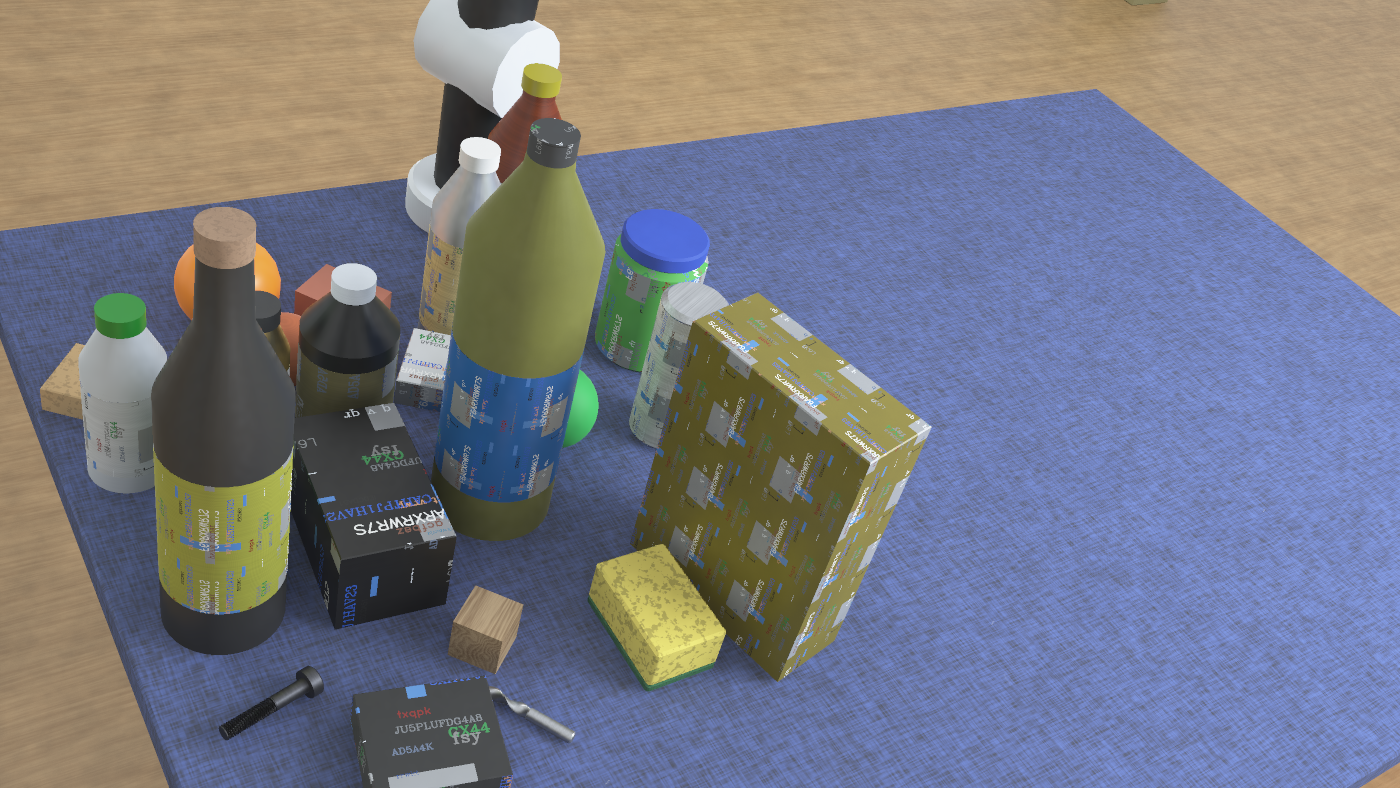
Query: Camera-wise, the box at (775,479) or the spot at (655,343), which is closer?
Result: the box at (775,479)
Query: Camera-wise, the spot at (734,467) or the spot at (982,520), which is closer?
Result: the spot at (734,467)
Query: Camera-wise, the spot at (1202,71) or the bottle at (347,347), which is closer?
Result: the bottle at (347,347)
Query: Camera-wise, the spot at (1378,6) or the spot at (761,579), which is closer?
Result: the spot at (761,579)
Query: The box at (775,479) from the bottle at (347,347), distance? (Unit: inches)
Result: about 12.1 inches
